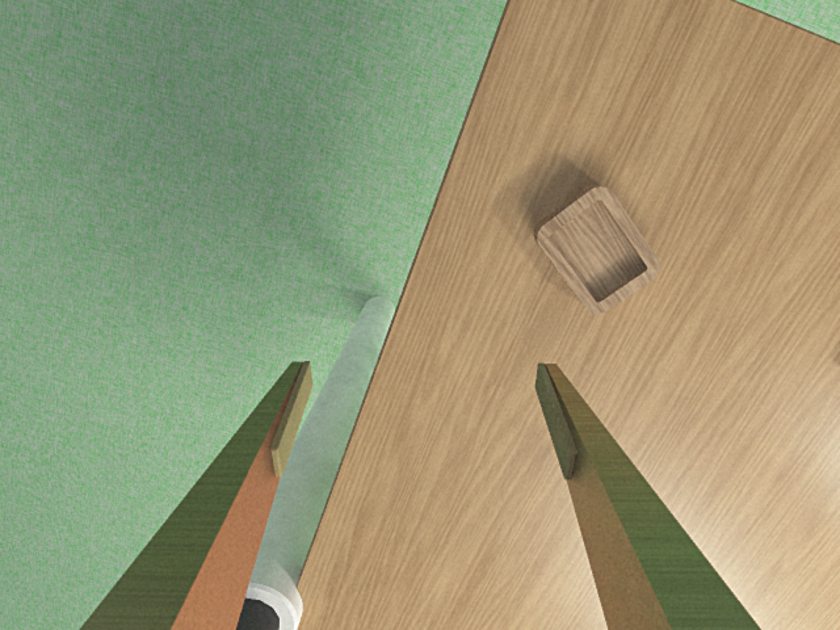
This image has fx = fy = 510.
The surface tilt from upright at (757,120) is 90 degrees.
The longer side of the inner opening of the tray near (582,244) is 6.5 cm.
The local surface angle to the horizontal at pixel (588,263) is 0 degrees.
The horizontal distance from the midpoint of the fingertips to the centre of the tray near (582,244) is 11.7 cm.
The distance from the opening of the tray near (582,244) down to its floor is 0.8 cm.
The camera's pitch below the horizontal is 71 degrees.
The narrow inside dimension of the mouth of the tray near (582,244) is 4.4 cm.
